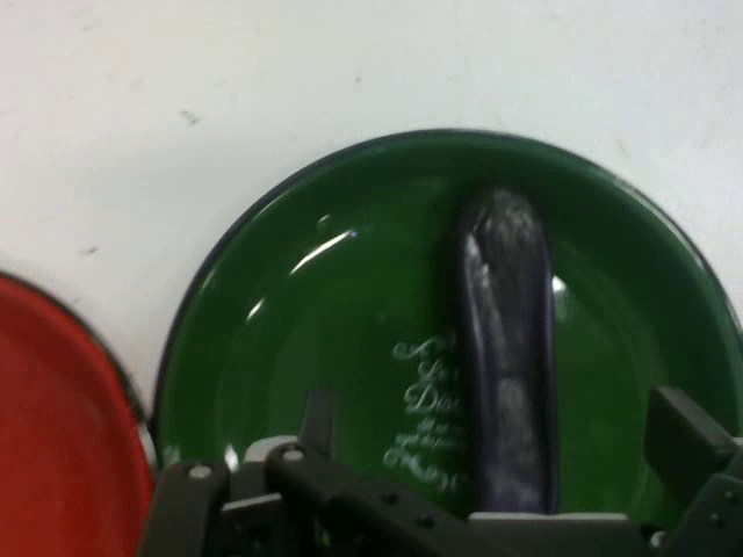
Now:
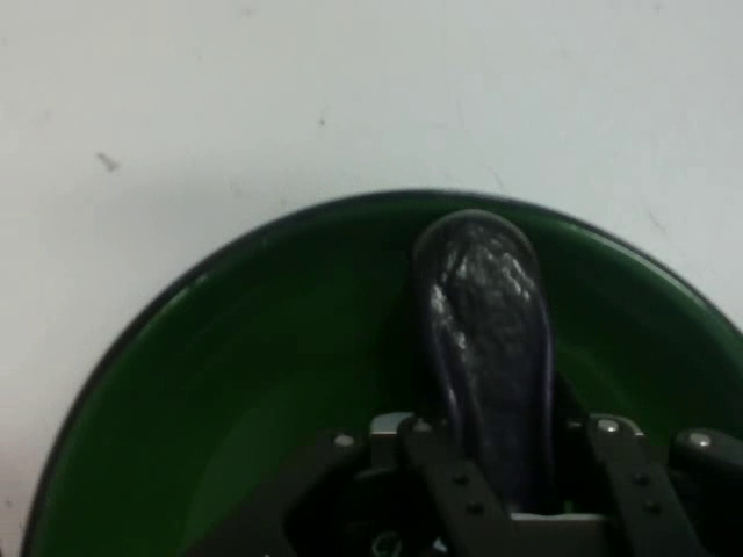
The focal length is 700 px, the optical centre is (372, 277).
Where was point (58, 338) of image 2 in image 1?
[165, 253]
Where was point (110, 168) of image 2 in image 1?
[192, 122]
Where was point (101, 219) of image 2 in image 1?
[189, 162]
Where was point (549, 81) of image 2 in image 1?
[539, 37]
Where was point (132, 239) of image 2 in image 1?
[215, 177]
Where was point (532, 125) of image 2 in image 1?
[525, 74]
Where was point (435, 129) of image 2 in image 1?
[448, 80]
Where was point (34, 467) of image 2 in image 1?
[156, 347]
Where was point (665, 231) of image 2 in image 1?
[631, 153]
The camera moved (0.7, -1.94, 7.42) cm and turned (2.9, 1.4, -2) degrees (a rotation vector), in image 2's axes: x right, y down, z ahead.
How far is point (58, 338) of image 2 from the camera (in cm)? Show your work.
Match in image 1: (165, 253)
Lens distortion: small
Without the rotation = (165, 253) rotated by (-2.9, -1.4, 2) degrees = (147, 281)
Shift in x = 147 - 58 = 89 px
Pixels from centre = 147 - 372 = -225 px
Depth = (focal length · move right - pixels from centre · move ahead) / shift = (700 · 0.7 - (-225) · 7.42) / 89 = (490 - (-1669.5)) / 89 = 2159.5 / 89 = 24.3 cm
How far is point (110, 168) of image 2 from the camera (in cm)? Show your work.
Match in image 1: (192, 122)
Lens distortion: small
Without the rotation = (192, 122) rotated by (-2.9, -1.4, 2) degrees = (180, 151)
Shift in x = 180 - 110 = 70 px
Pixels from centre = 180 - 372 = -192 px
Depth = (focal length · move right - pixels from centre · move ahead) / shift = (700 · 0.7 - (-192) · 7.42) / 70 = (490 - (-1424.64)) / 70 = 1914.64 / 70 = 27.4 cm
